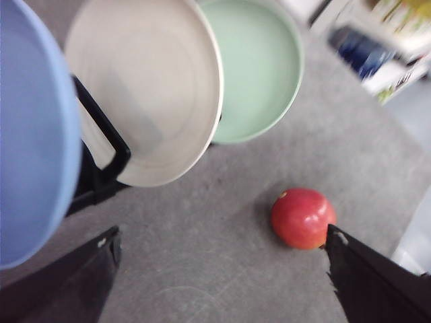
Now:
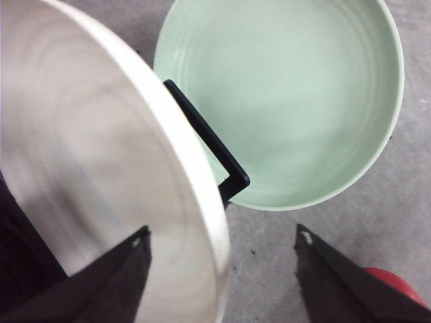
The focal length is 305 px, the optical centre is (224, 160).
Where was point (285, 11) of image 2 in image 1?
[243, 27]
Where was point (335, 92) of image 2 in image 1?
[271, 70]
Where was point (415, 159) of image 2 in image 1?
[325, 149]
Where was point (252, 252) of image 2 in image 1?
[219, 180]
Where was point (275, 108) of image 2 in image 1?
[236, 81]
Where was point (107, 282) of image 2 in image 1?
on the gripper
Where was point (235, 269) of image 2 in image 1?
[207, 188]
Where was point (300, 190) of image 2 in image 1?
[251, 129]
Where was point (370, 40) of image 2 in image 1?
[288, 40]
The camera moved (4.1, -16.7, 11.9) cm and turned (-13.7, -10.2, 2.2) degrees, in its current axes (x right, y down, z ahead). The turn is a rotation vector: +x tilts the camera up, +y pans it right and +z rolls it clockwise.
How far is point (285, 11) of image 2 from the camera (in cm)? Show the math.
Match in image 1: (243, 27)
Lens distortion: small
Without the rotation = (243, 27) rotated by (13.7, 10.2, -2.2) degrees = (299, -80)
Parallax in y = -80 - 11 = -91 px
Pixels from centre = -80 - 160 = -240 px
Depth = (focal length * move down - pixels from centre * move ahead) / parallax = (305 * (-16.7) - (-240) * 11.9) / (-91) = (-5093.5 - (-2856)) / (-91) = -2237.5 / (-91) = 24.6 cm
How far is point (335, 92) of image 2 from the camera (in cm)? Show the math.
Match in image 1: (271, 70)
Lens distortion: small
Without the rotation = (271, 70) rotated by (13.7, 10.2, -2.2) degrees = (332, -27)
Parallax in y = -27 - 92 = -119 px
Pixels from centre = -27 - 160 = -187 px
Depth = (focal length * move down - pixels from centre * move ahead) / parallax = (305 * (-16.7) - (-187) * 11.9) / (-119) = (-5093.5 - (-2225.3)) / (-119) = -2868.2 / (-119) = 24.1 cm
